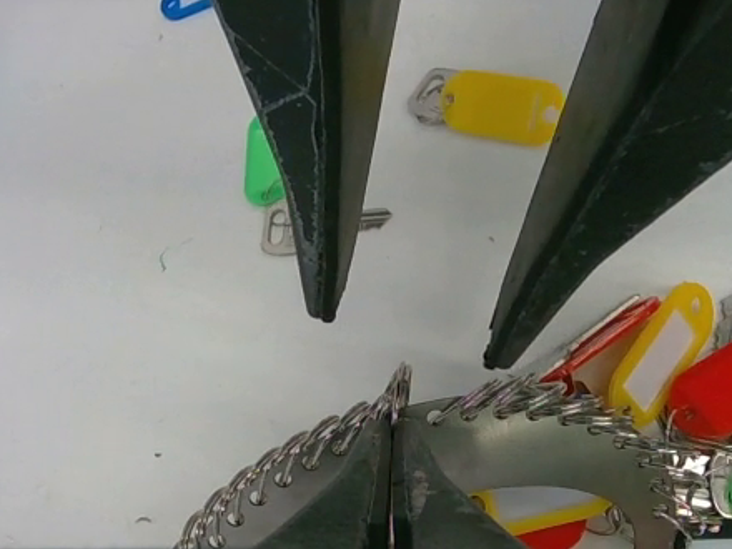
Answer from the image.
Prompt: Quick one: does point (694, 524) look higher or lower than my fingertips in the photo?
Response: lower

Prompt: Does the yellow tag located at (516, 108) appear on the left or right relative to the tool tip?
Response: right

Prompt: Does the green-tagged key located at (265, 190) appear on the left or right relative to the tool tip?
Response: left

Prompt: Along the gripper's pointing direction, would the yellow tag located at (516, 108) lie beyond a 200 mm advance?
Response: no

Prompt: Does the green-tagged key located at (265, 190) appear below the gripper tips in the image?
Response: no

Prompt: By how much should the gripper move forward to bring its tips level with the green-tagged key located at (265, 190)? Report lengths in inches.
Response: 5.3 in

